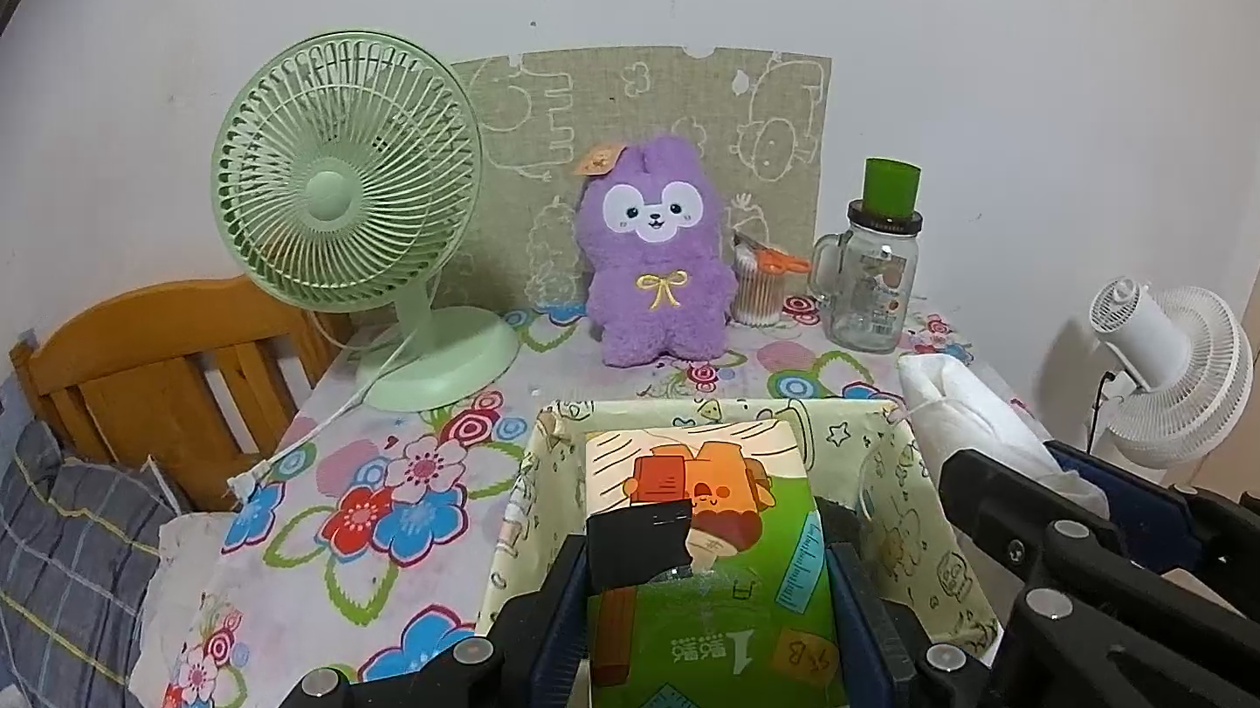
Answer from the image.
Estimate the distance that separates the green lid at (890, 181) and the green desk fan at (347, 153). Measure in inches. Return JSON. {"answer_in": 16.9}
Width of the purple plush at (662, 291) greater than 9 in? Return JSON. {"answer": false}
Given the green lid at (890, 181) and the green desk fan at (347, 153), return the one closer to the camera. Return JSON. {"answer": "green desk fan"}
